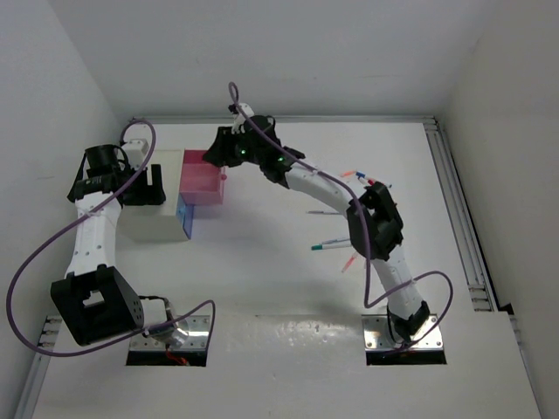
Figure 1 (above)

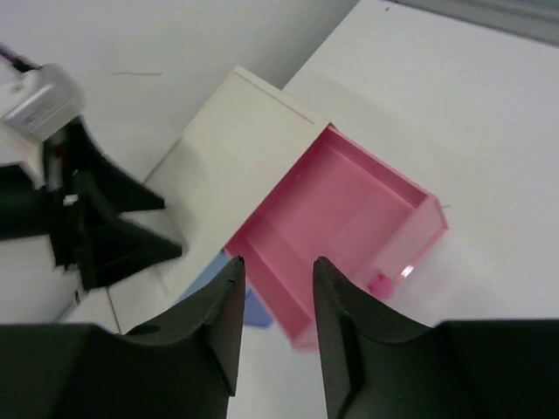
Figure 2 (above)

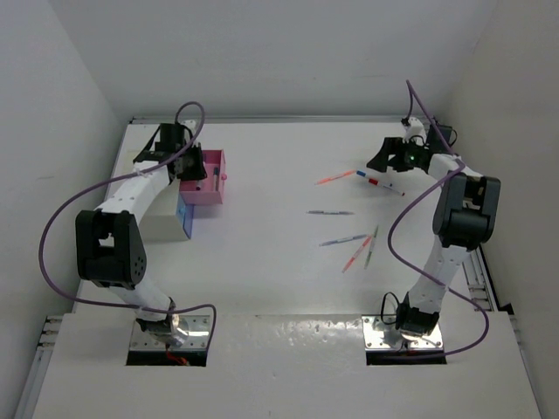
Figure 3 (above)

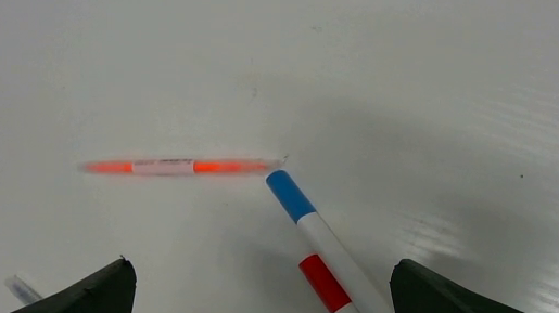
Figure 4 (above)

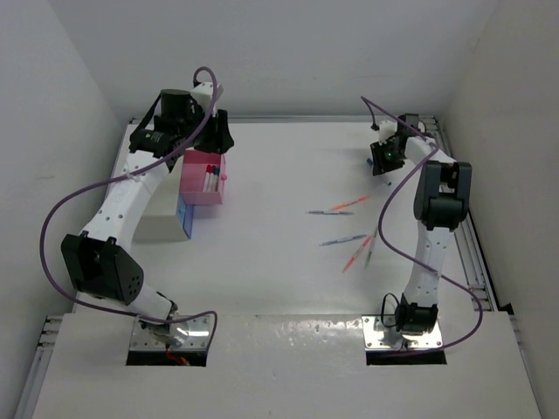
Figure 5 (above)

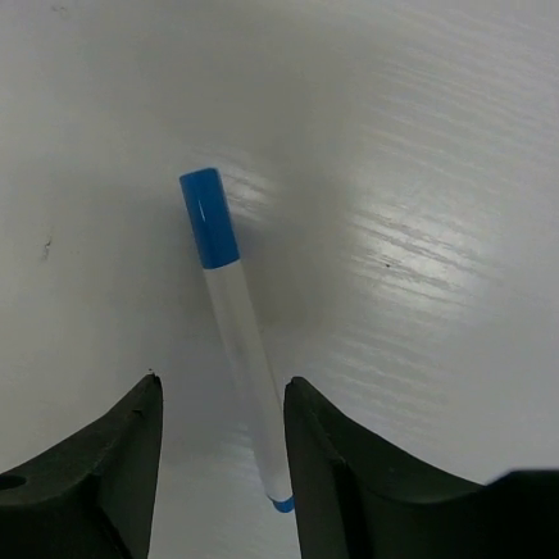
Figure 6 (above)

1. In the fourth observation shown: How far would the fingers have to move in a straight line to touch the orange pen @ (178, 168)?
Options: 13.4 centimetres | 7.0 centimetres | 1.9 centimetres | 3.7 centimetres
13.4 centimetres
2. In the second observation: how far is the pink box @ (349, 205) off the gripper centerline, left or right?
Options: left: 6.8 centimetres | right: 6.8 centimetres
right: 6.8 centimetres
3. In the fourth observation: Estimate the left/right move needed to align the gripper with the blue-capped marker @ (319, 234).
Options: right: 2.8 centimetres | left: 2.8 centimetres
right: 2.8 centimetres
